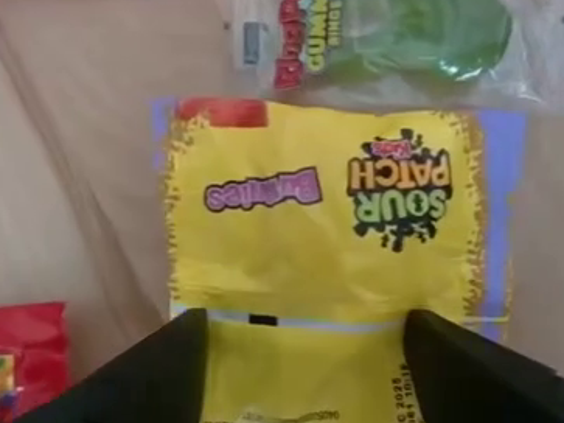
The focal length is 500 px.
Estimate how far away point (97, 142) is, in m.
0.11
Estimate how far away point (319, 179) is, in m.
0.10
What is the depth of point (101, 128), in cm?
11.4
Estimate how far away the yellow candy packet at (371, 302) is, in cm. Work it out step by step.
Actual size ≈ 7.0 cm
Edges: (171, 294), (506, 308)
Size in pixels = √((506 - 171)² + (308 - 294)²) = 335 px
Depth = focal length · actual size / size in pixels = 500 · 7.0 / 335 = 10.4 cm
